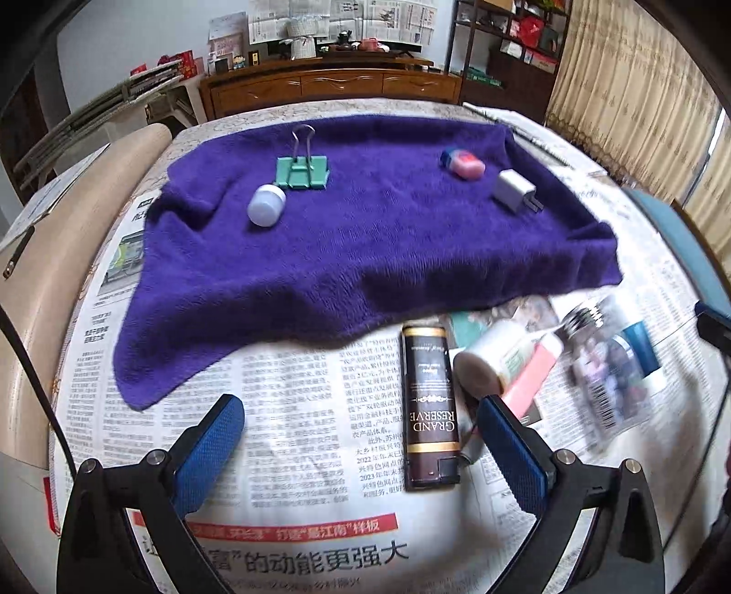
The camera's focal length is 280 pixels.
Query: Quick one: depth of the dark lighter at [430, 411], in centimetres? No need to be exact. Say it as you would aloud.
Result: Eleven centimetres
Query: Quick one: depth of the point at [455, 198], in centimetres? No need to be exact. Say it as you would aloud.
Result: Twenty-one centimetres
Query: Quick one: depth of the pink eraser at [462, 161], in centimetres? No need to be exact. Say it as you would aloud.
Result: Twenty-one centimetres
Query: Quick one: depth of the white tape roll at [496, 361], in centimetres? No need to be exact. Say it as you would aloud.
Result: Eleven centimetres
